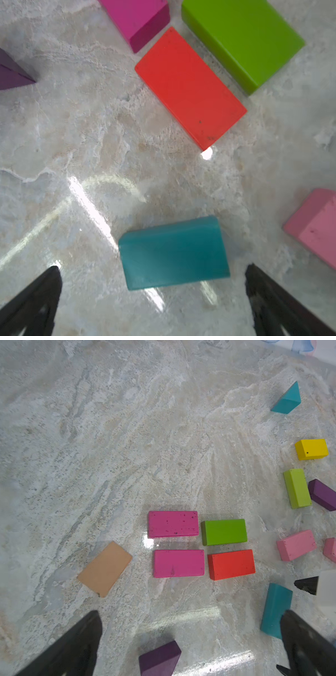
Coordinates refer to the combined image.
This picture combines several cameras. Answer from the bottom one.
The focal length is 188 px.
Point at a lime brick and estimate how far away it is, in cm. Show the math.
Pixel: (297, 488)
Endpoints: (287, 491), (307, 485)
Apparent size = sqrt((307 - 287)^2 + (491 - 485)^2) = 21 px
Physical size: about 3.4 cm
Distance from the camera = focal length * physical size / apparent size = 188 * 3.4 / 21 = 30.4 cm
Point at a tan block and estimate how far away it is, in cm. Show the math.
Pixel: (104, 568)
Endpoints: (90, 588), (120, 546)
Apparent size = sqrt((120 - 90)^2 + (588 - 546)^2) = 52 px
Physical size: about 5.3 cm
Distance from the camera = focal length * physical size / apparent size = 188 * 5.3 / 52 = 19.2 cm
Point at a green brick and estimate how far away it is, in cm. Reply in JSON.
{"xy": [223, 531], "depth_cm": 24.5}
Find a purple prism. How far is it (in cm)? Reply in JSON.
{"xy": [159, 658], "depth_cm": 18.8}
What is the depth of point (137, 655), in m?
0.20
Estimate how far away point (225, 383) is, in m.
0.31
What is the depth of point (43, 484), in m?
0.20
